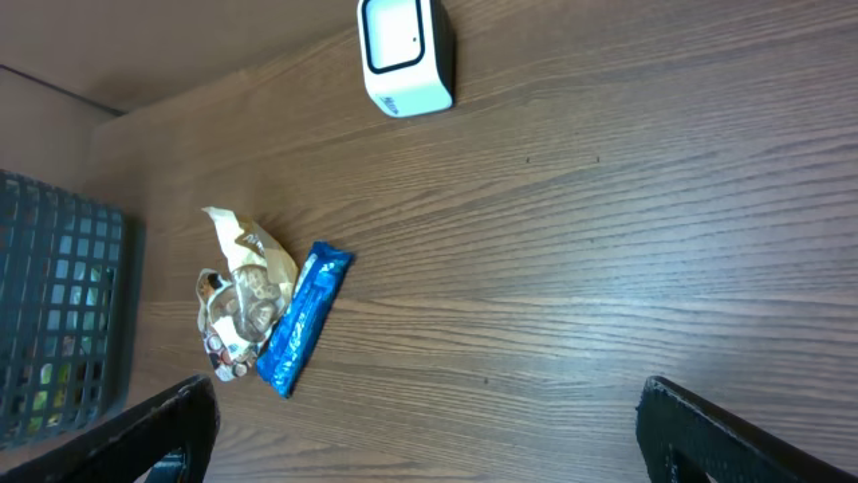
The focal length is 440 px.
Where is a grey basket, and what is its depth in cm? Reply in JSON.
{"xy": [70, 240], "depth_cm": 63.0}
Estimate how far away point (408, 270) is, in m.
0.482
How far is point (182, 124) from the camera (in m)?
0.763
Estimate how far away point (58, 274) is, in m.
0.613
